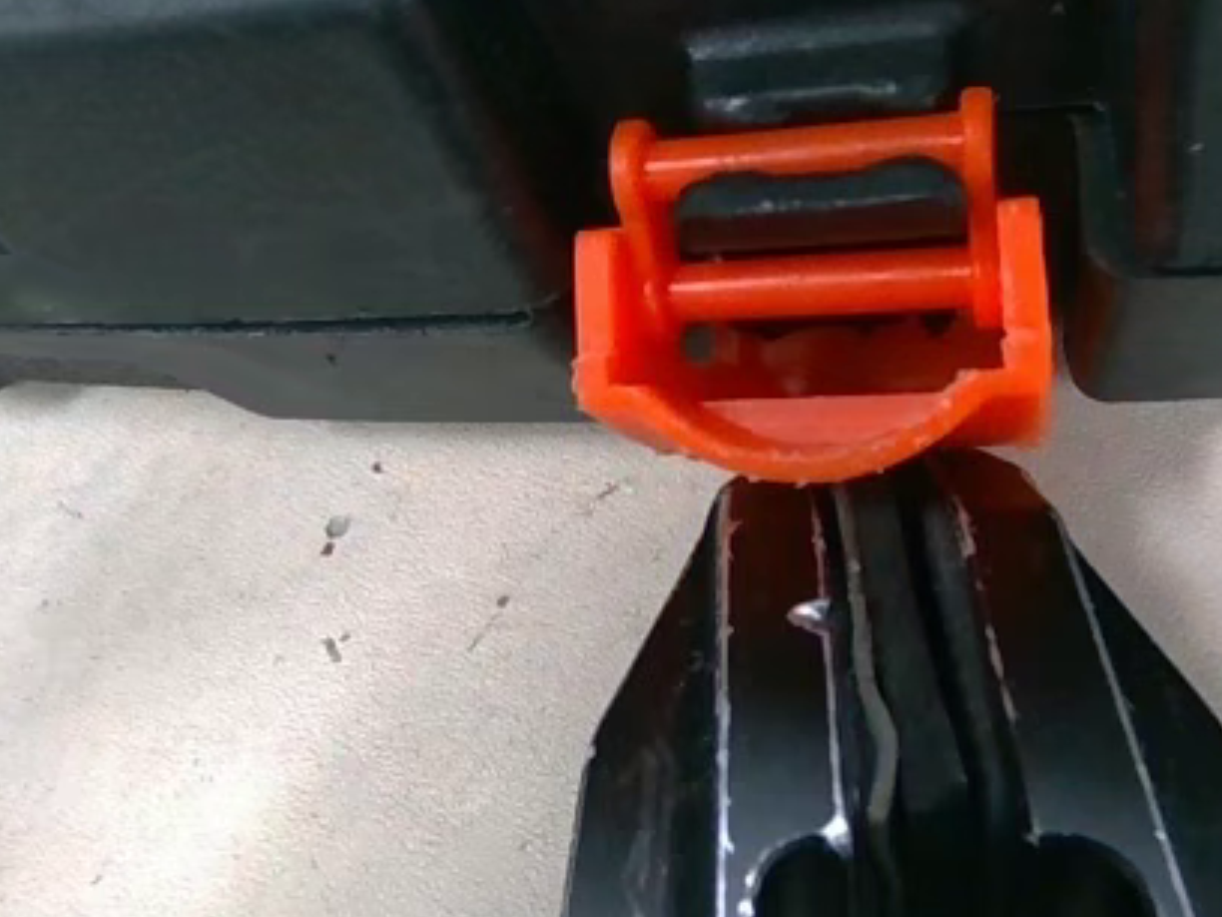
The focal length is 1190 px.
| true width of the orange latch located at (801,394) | 3 centimetres |
